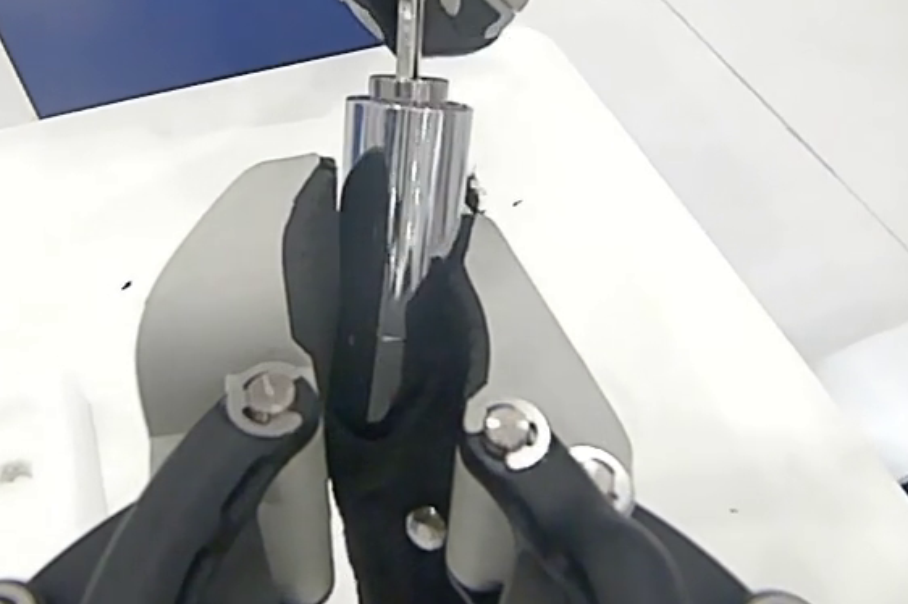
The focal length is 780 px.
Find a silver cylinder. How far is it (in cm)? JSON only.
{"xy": [407, 121], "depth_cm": 11.7}
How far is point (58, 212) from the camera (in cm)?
53.5
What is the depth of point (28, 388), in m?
0.393
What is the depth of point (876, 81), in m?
1.530
